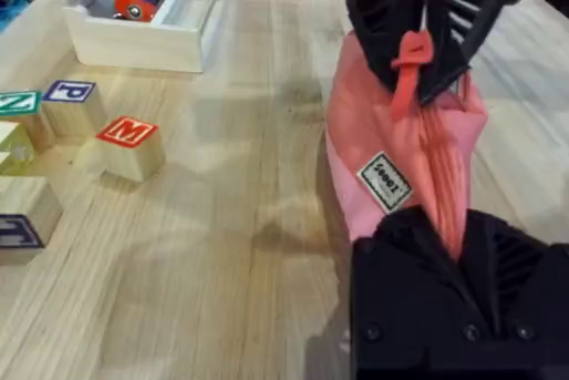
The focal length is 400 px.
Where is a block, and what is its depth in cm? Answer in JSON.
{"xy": [130, 139], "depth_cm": 27.0}
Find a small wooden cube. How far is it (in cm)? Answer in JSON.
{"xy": [17, 106], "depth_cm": 27.8}
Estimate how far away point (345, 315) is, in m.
0.229
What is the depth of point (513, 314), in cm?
13.6
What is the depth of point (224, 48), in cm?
46.0
